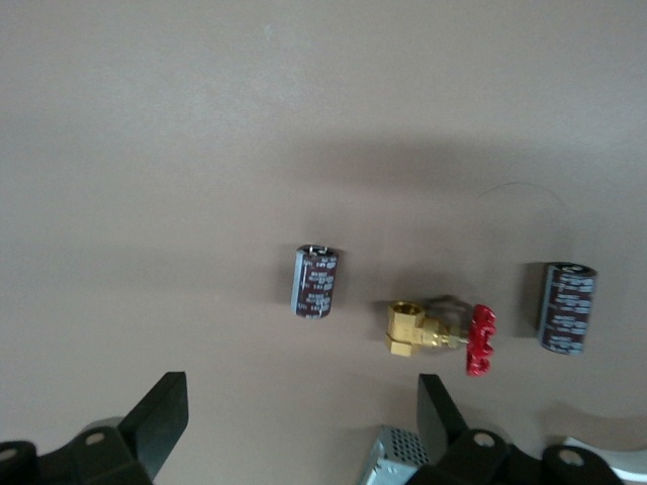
Is the dark striped electrolytic capacitor at (x=569, y=287) further left than the gripper is?
Answer: No.
